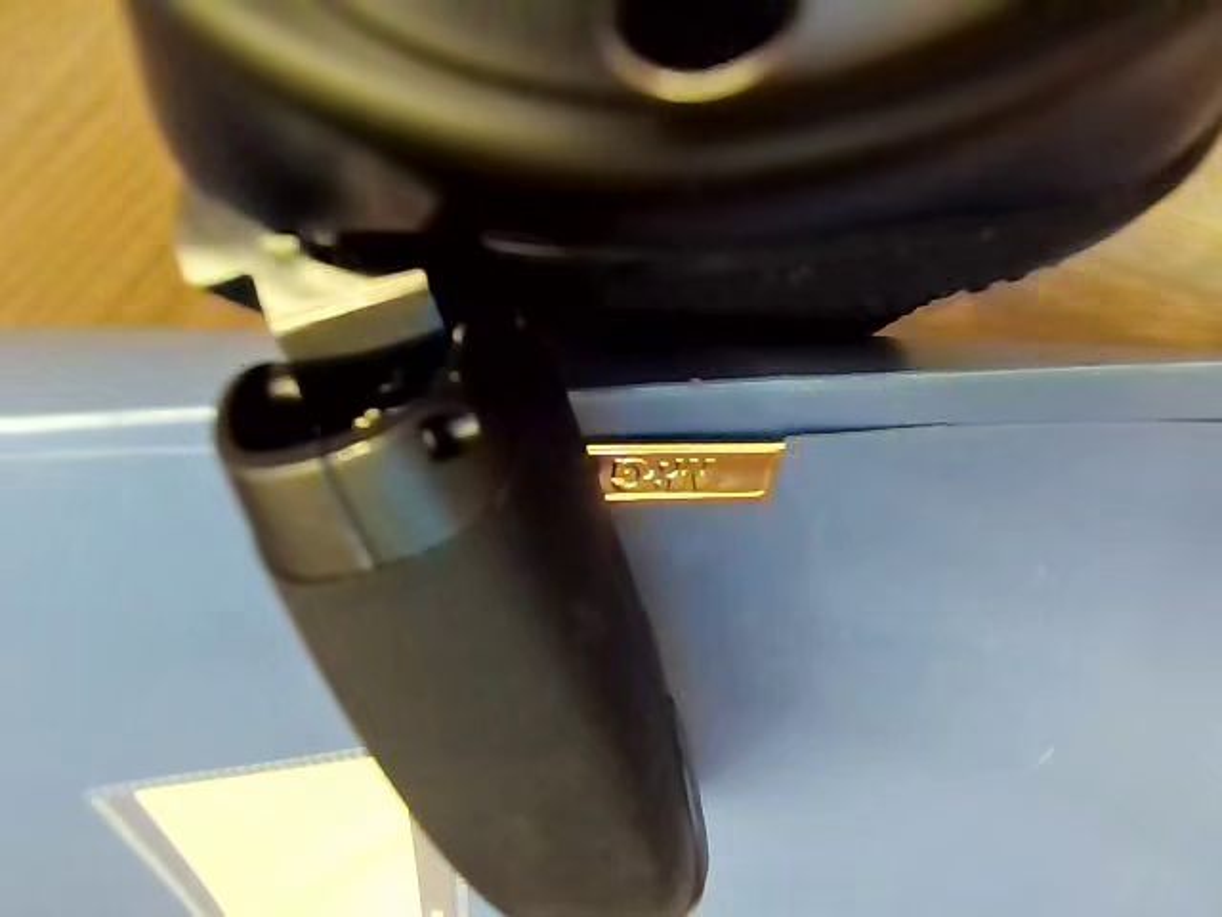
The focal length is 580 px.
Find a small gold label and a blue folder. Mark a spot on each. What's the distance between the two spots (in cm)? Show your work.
Small gold label: pixel (686, 472), depth ≈ 8.1 cm
Blue folder: pixel (917, 652), depth ≈ 12.4 cm
Offset in the image plane ≈ 6.7 cm
Depth offset = 12.4 - 8.1 = 4.3 cm
Total distance = √(offset in the image plane² + depth offset²) = √(6.7² + 4.3²) = 8.0 cm
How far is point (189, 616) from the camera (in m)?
0.100
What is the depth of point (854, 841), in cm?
15.0
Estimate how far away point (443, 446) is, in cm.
6.4
